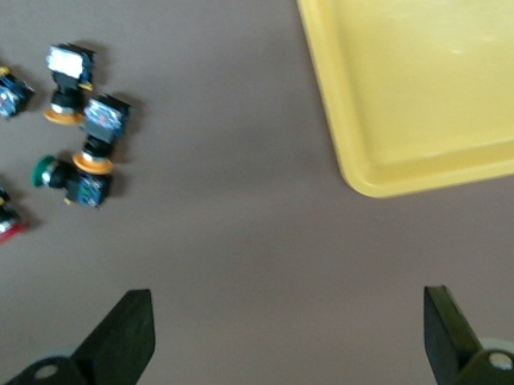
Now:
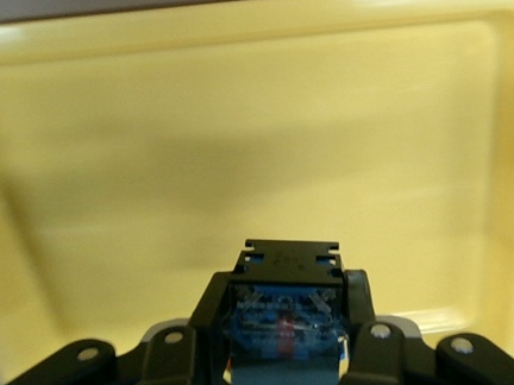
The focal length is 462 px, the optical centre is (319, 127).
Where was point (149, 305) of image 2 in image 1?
[417, 109]
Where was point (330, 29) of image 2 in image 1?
out of view
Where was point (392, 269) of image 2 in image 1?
out of view
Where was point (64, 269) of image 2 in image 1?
[366, 85]
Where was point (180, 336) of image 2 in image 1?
on the gripper
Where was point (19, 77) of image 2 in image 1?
out of view
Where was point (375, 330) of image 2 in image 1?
on the gripper
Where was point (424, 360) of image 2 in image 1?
on the gripper
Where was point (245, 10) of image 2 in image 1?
out of view
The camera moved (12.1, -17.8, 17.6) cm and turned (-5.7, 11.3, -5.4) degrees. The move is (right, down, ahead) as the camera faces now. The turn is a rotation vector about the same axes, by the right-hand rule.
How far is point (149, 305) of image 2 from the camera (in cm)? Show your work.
Match in image 1: (417, 109)
Lens distortion: small
Without the rotation = (417, 109) rotated by (5.7, -11.3, 5.4) degrees = (328, 68)
Shift in y = 68 − 305 = -237 px
Pixels from centre = 68 − 127 = -59 px
Depth = (focal length × move down − pixels from centre × move ahead) ÷ shift = (462 × (-17.8) − (-59) × 17.6) ÷ (-237) = (-8223.6 − (-1038.4)) ÷ (-237) = -7185.2 ÷ (-237) = 30.3 cm
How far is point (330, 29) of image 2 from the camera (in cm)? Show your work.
Match in image 1: out of view, so can't triangulate
Depth ≈ 22.4 cm
